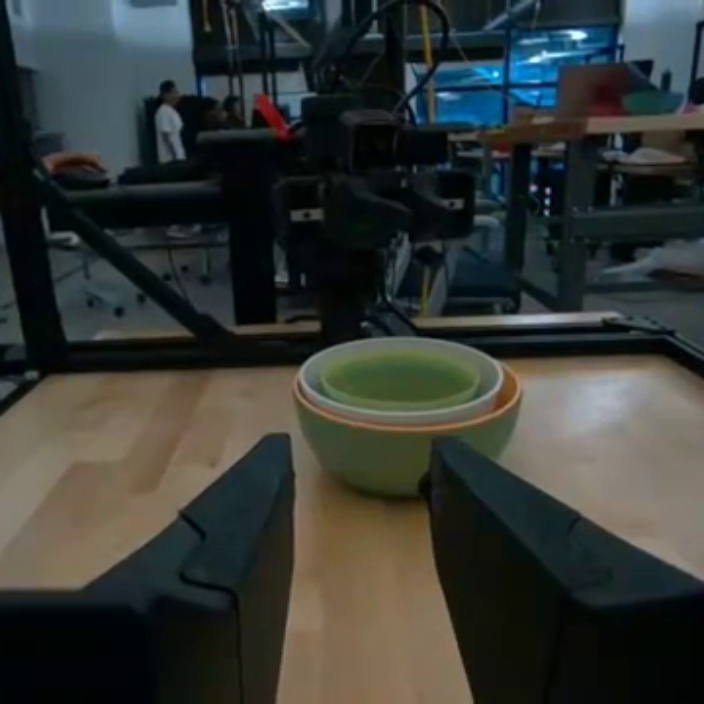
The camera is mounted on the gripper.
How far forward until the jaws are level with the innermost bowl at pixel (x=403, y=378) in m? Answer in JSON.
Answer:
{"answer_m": 0.411}
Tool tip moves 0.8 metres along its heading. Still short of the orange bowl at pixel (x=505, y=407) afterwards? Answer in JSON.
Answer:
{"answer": false}
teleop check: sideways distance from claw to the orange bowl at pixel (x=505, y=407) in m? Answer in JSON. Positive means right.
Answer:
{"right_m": 0.142}
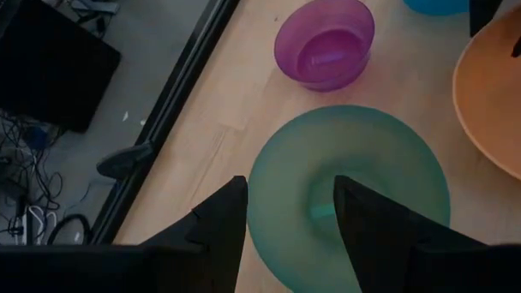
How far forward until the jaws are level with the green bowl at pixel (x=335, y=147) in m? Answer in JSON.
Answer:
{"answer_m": 0.158}
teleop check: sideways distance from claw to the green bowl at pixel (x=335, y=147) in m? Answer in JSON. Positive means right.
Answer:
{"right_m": 0.055}
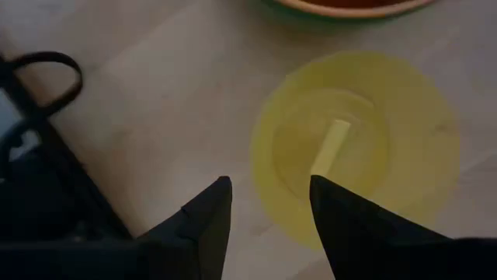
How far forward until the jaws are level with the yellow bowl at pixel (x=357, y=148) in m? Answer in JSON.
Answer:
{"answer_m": 0.079}
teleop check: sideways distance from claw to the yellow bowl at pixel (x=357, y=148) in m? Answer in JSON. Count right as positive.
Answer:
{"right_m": 0.070}
